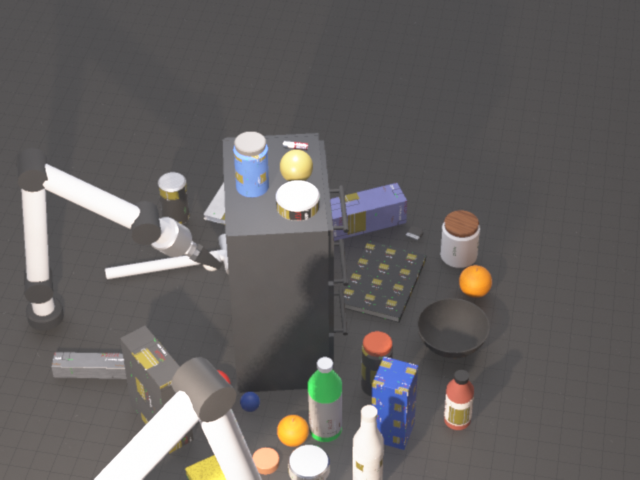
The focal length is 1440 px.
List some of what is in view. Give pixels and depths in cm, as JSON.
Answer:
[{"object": "ball", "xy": [296, 166], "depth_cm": 282.8}, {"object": "jar", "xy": [373, 357], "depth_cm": 300.3}]

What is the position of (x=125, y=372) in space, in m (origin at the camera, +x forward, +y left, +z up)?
(3.123, 0.422, -0.288)

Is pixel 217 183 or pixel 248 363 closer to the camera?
pixel 248 363

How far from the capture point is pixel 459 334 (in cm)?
321.6

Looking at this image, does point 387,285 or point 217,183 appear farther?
point 217,183

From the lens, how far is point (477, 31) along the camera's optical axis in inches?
157.91

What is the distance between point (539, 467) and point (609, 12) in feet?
5.28

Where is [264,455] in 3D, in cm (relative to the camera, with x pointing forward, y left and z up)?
(296.6, 11.4, -44.4)

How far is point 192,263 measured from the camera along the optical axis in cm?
336.5

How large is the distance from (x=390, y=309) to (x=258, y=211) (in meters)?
0.56

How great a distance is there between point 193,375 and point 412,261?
1147mm

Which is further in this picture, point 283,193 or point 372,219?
point 372,219

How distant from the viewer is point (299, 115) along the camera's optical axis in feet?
12.34

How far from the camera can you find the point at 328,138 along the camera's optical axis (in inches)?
145.52

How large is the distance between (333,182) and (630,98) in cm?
84.9

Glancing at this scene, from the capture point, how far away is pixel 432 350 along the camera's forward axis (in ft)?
10.28

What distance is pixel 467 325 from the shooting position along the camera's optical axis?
3221mm

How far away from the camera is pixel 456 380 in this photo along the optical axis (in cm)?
294.6
